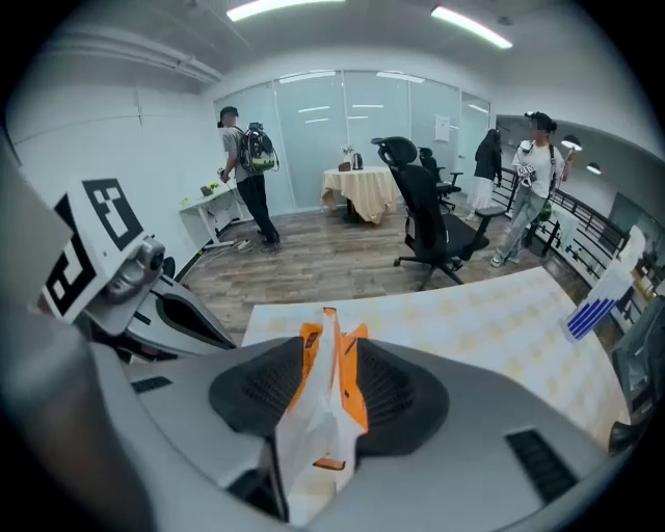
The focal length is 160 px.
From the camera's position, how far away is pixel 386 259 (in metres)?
1.52

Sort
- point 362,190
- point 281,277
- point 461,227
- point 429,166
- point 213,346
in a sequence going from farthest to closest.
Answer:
point 429,166 > point 362,190 > point 281,277 > point 461,227 > point 213,346

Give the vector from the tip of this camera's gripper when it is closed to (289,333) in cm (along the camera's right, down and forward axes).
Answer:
(-5.6, 5.2, 12.1)

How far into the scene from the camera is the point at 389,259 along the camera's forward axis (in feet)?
4.98

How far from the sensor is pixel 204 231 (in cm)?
210.6

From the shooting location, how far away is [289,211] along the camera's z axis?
9.429ft

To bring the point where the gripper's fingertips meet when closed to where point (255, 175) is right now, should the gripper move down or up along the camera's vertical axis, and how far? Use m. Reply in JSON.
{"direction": "up", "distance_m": 1.024}

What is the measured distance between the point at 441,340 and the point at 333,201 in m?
2.53

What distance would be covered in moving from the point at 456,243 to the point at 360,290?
0.78m

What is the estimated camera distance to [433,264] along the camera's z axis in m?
1.17

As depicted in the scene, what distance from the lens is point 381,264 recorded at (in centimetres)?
147.0

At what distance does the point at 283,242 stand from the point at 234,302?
100.8 cm

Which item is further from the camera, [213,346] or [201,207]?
[201,207]

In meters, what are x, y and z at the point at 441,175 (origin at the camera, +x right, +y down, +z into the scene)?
(2.159, -1.764, 2.453)

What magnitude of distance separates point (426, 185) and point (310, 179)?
2362mm

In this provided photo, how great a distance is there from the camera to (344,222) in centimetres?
225.9

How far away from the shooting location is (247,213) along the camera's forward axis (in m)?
2.84

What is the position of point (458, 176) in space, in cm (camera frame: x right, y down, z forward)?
(280.9, -195.6, 260.6)

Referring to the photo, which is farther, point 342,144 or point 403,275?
point 342,144

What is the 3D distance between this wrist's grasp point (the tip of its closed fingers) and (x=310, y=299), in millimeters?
1155

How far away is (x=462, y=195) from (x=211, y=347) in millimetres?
4518

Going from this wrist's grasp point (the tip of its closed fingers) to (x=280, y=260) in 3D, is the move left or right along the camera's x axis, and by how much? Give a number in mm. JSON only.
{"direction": "left", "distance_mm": 554}

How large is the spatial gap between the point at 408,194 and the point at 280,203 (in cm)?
250.5

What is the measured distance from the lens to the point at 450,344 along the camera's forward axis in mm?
183

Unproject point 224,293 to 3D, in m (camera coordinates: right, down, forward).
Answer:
(-1.034, 0.277, 1.365)

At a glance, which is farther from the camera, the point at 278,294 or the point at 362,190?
the point at 362,190

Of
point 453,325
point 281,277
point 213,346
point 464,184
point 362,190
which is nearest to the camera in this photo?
point 213,346
